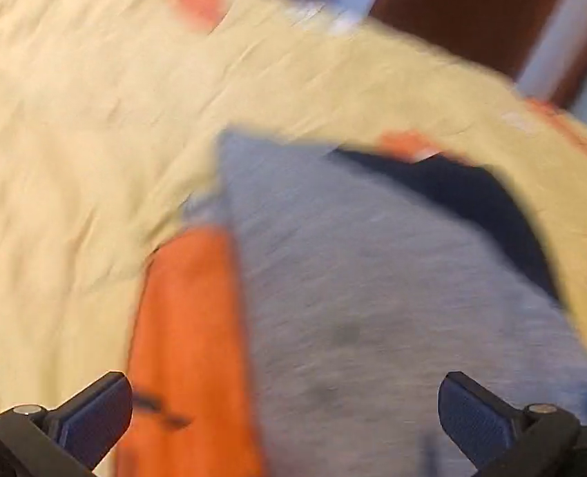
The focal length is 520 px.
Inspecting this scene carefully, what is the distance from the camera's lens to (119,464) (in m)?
0.16

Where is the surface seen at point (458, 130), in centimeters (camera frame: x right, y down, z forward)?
(17.4, -11.4, 52.0)

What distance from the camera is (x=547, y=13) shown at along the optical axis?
232.4 cm

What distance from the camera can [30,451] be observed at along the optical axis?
0.246 feet

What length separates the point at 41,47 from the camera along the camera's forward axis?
0.34 meters

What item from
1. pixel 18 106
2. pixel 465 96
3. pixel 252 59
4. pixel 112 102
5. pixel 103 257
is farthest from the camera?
pixel 465 96

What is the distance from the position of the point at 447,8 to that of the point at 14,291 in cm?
258.2

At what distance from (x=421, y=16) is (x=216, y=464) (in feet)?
8.40

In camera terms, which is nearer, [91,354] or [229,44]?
[91,354]

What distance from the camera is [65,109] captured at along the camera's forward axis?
30.0 centimetres

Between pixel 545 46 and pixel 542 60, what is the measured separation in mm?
81

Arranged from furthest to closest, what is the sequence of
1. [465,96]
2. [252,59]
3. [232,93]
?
[465,96], [252,59], [232,93]

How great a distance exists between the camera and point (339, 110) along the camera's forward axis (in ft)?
1.47

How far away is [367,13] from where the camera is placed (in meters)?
2.35

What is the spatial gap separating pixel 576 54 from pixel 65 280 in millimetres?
1623

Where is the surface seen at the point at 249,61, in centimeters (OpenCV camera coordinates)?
(-4.0, -16.2, 45.4)

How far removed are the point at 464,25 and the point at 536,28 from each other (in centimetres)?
43.1

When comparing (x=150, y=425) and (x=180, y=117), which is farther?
(x=180, y=117)

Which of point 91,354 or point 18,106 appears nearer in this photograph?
point 91,354

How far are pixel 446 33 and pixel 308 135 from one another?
7.762ft

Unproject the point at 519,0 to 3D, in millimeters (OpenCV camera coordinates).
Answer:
(1162, -1231, 2279)

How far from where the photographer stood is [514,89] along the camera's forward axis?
0.78 m

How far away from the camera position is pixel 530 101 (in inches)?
29.95
